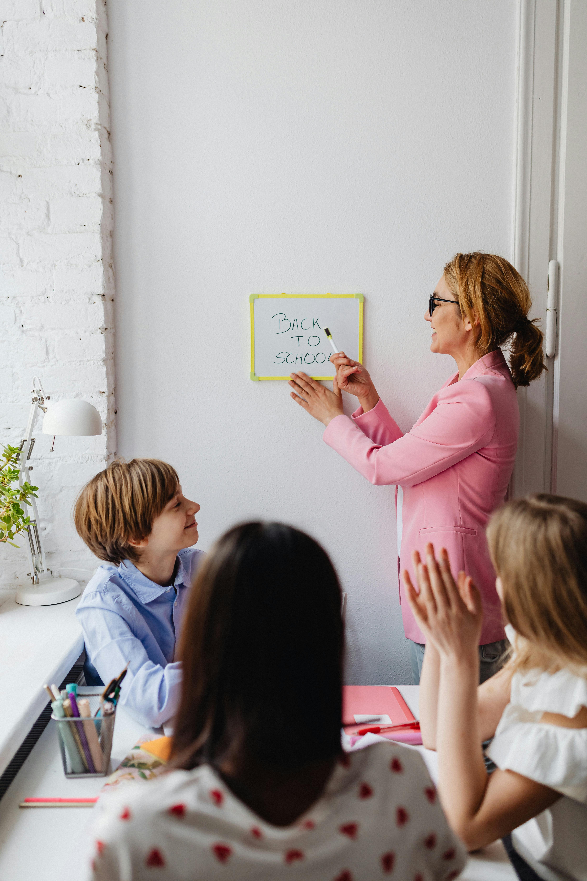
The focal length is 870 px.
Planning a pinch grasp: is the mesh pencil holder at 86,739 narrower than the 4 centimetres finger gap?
no

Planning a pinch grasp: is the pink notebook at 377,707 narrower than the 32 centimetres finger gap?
yes

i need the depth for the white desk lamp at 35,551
203.1 centimetres

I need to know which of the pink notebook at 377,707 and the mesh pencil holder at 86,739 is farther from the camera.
the pink notebook

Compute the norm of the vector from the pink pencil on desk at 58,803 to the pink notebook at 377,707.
56.9 centimetres

